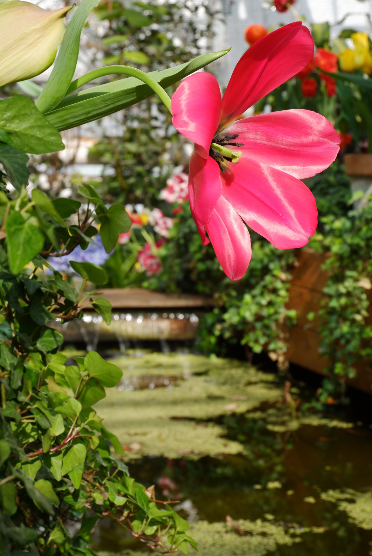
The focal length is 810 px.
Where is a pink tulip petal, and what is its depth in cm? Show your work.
Pixel: (288, 140)
Edge pixels: (226, 130), (338, 149)
Span in the image = sqrt((338 - 226)^2 + (149 - 130)^2) = 114 px
Physical span ≈ 5.7 cm
Depth = focal length * physical span / span in the image = 810 * 5.7 / 114 = 40.5 cm
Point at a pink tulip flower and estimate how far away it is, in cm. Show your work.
Pixel: (253, 153)
Edge pixels: (240, 277), (262, 37)
Span in the image = sqrt((262 - 240)^2 + (277 - 37)^2) = 241 px
Physical span ≈ 11.8 cm
Depth = focal length * physical span / span in the image = 810 * 11.8 / 241 = 39.7 cm
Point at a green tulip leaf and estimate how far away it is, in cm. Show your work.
Pixel: (118, 94)
Edge pixels: (48, 119), (227, 51)
Span in the image = sqrt((227 - 48)^2 + (119 - 51)^2) = 191 px
Physical span ≈ 9.7 cm
Depth = focal length * physical span / span in the image = 810 * 9.7 / 191 = 41.1 cm
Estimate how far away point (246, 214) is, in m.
0.40
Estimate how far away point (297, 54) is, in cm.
38.5
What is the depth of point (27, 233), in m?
0.33
